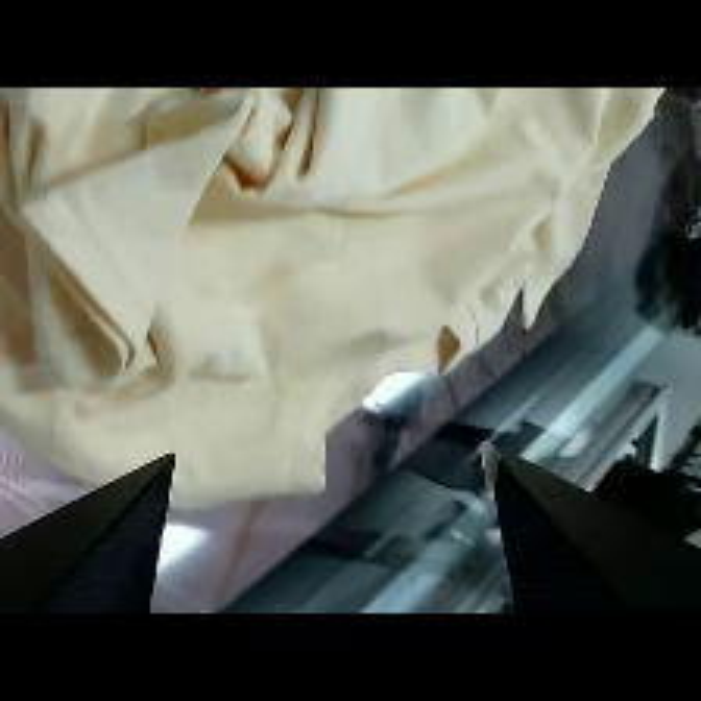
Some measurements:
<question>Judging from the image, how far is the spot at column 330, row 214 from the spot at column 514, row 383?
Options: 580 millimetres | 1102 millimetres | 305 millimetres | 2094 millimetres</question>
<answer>305 millimetres</answer>
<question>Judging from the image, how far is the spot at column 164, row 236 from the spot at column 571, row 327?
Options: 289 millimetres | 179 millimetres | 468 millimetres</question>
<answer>468 millimetres</answer>
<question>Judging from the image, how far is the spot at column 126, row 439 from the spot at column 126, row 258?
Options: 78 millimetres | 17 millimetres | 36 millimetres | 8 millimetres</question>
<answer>78 millimetres</answer>
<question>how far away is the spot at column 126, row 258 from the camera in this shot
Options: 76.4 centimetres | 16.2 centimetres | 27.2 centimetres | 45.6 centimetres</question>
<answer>27.2 centimetres</answer>
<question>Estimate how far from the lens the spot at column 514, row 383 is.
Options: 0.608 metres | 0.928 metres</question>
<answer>0.608 metres</answer>
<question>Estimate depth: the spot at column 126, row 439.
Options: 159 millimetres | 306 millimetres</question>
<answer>306 millimetres</answer>
